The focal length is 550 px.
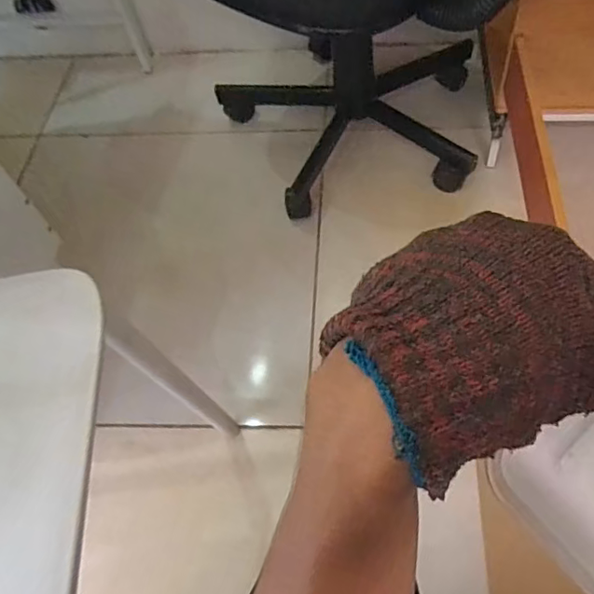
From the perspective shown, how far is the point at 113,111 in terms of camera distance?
127.5 centimetres

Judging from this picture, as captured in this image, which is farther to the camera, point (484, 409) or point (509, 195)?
point (509, 195)

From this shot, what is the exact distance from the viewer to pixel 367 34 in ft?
3.003

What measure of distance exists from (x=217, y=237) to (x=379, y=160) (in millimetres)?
329

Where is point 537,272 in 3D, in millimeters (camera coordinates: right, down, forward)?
(78, -8, 171)

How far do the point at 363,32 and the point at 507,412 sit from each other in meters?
0.900

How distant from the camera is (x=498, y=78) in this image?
0.871m

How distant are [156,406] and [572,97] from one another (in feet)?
2.866

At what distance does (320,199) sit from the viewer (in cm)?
100.5

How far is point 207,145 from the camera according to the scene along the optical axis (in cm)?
108.5

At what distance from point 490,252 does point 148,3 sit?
1.251 m

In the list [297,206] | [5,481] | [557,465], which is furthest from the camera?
[297,206]

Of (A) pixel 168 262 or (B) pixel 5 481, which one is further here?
(A) pixel 168 262

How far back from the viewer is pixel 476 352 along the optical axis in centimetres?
16.1

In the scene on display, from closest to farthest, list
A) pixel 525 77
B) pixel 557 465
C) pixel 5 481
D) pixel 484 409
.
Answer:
pixel 484 409
pixel 557 465
pixel 5 481
pixel 525 77

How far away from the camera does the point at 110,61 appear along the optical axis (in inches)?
49.45

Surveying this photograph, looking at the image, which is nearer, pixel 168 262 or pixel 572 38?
pixel 572 38

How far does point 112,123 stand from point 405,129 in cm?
69.8

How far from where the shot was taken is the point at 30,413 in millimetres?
403

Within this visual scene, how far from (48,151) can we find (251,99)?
16.81 inches

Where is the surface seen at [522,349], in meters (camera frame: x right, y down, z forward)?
(0.069, 0.016, 0.162)

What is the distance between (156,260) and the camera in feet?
3.130

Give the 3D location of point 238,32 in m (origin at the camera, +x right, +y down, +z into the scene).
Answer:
(-0.136, -0.637, 1.285)
